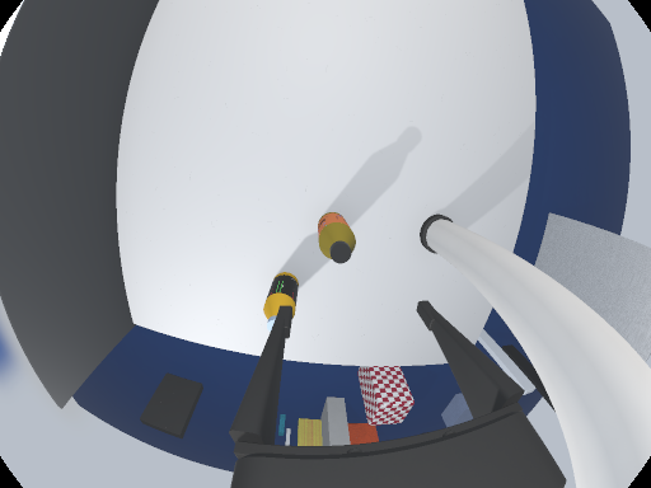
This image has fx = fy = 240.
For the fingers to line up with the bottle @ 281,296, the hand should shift 93 mm left.
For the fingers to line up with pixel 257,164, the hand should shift 149 mm left.
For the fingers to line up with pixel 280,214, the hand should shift 104 mm left.
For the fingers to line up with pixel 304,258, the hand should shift 55 mm left.
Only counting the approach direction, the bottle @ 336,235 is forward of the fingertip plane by 207 mm.
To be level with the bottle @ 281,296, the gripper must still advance 242 mm.
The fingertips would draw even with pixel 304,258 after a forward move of 355 mm.
